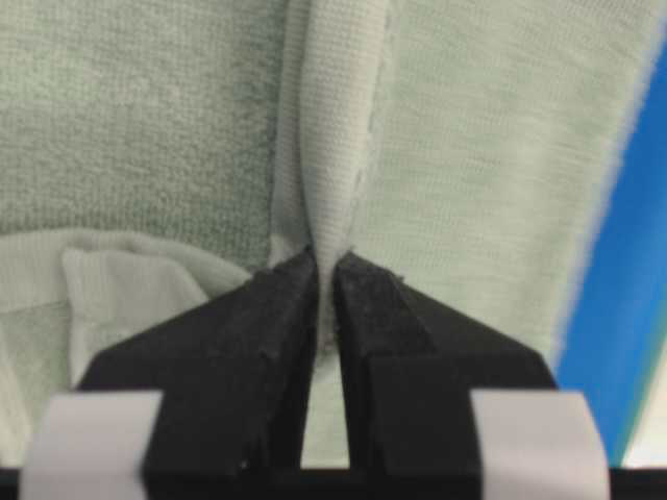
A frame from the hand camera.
Which is farther out, the spot at pixel (62, 136) or the spot at pixel (417, 285)?
Answer:
The spot at pixel (417, 285)
Could you figure out which of the spot at pixel (491, 341) and the spot at pixel (609, 236) is farther away?
Answer:
The spot at pixel (609, 236)
State how much farther from the camera the spot at pixel (399, 147) is than the spot at pixel (429, 317).
Answer:
6.6cm
